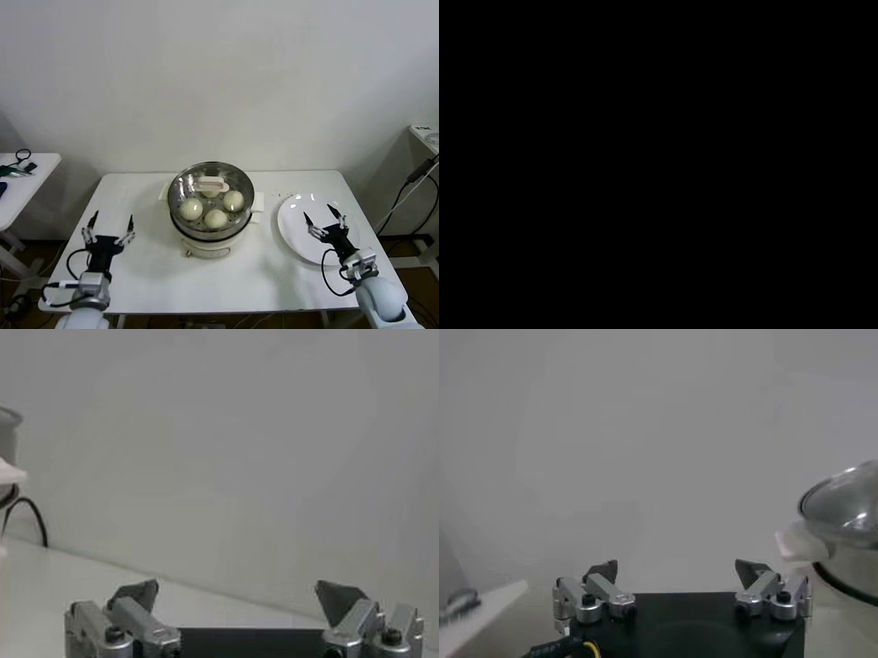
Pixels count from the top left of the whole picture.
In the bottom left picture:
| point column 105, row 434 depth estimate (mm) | 601 |
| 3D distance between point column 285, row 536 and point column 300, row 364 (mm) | 225 |
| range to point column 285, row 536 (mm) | 567 |
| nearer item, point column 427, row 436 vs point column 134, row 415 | point column 427, row 436 |
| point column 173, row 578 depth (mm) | 618 |
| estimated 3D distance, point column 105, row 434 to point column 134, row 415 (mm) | 54 |
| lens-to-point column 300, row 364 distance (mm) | 521 |
